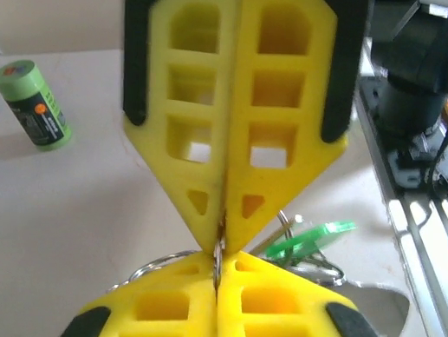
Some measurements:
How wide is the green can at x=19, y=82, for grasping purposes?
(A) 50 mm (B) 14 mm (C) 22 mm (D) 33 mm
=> A
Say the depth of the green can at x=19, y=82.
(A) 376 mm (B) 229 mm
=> A
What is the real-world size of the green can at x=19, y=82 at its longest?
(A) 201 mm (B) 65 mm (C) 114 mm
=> C
